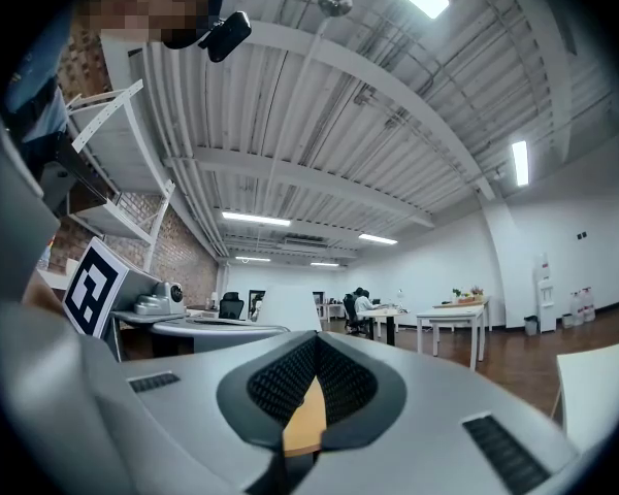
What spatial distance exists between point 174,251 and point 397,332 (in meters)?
5.401

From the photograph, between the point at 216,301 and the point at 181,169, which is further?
the point at 216,301

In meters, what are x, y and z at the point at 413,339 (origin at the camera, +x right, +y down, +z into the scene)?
(2.274, 2.046, 2.726)

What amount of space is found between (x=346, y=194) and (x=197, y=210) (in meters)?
2.842

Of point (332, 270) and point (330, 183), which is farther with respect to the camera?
point (332, 270)

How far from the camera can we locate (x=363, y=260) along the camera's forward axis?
5794 millimetres

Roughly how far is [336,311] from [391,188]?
4949mm

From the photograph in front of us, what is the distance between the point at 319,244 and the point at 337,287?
266.4 centimetres

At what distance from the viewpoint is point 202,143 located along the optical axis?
66.98 inches

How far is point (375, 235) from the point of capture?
3.463 m

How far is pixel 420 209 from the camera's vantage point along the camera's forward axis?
3.167 meters

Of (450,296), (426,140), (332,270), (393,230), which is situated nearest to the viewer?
(426,140)

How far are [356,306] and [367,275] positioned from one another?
225.1 cm

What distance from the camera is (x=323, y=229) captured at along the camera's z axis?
4.104 metres

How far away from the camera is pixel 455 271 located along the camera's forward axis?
2.776 meters

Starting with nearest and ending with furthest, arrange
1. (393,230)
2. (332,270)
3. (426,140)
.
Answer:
(426,140), (393,230), (332,270)

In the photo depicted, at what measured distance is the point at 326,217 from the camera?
148.91 inches

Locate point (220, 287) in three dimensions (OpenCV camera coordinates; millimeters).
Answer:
(-2996, 1320, 4762)

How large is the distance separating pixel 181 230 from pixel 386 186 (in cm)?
393.8

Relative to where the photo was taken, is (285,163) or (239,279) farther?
(239,279)

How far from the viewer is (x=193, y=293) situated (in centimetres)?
321.9

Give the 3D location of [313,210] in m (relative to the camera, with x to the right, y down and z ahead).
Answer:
(0.079, -0.839, 3.504)

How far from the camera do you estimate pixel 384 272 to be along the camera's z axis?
15.792 ft
